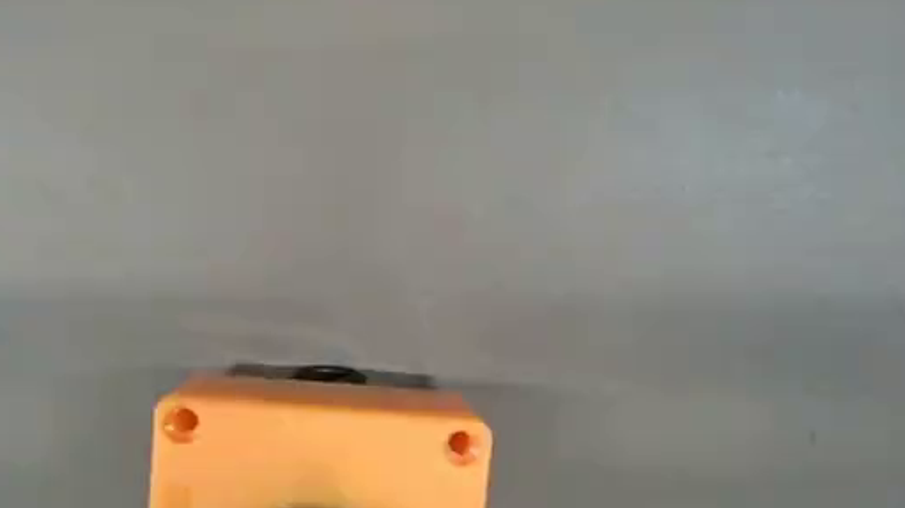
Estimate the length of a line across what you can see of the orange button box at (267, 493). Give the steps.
True span ≈ 8.1 cm
Edges: (148, 490), (486, 501)
Span in the image = √((486 − 148)² + (501 − 490)²) = 338 px
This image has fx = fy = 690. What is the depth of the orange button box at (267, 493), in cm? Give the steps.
Depth = focal length × true span / span in the image = 690 × 8.1 / 338 = 16.5 cm
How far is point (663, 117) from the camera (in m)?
0.216
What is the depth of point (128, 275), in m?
0.223
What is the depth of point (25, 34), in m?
0.216
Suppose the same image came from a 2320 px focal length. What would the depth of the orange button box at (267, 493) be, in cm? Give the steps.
Depth = focal length × true span / span in the image = 2320 × 8.1 / 338 = 55.6 cm
